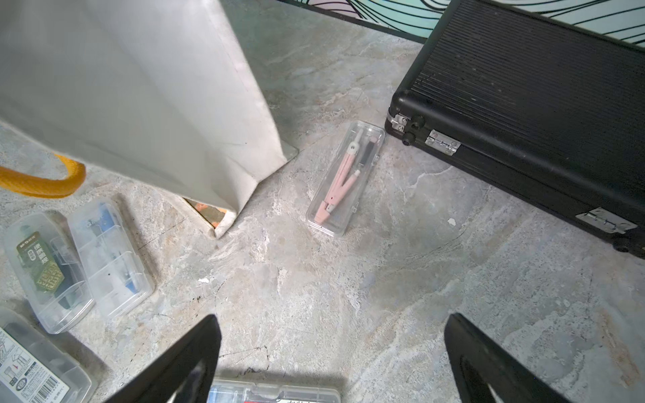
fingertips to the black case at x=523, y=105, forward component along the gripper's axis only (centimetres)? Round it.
~19 cm.
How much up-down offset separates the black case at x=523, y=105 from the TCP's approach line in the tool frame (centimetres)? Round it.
6 cm up.
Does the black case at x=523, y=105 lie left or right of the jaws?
Right.
